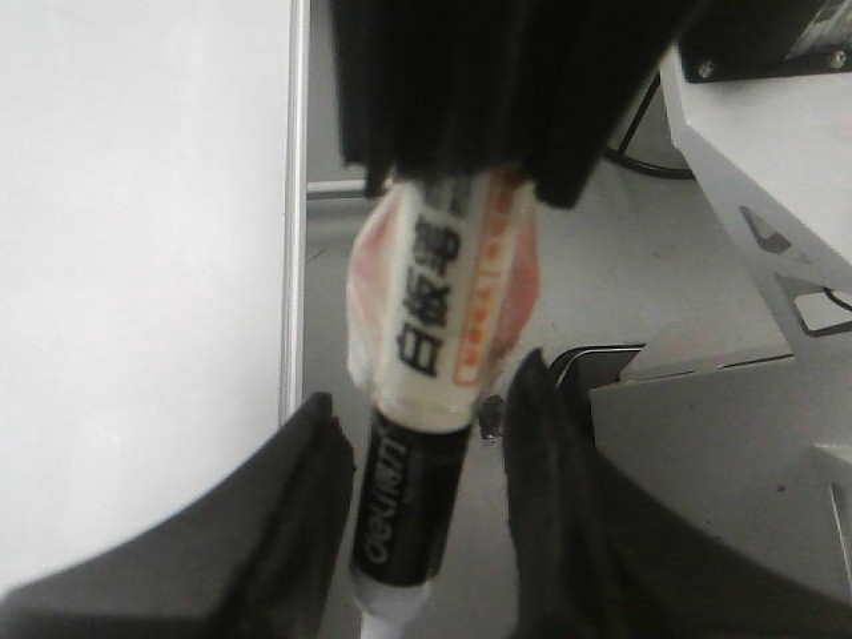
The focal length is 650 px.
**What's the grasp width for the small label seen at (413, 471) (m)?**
0.014 meters

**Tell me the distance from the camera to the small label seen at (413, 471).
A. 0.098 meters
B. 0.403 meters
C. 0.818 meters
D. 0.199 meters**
A. 0.098 meters

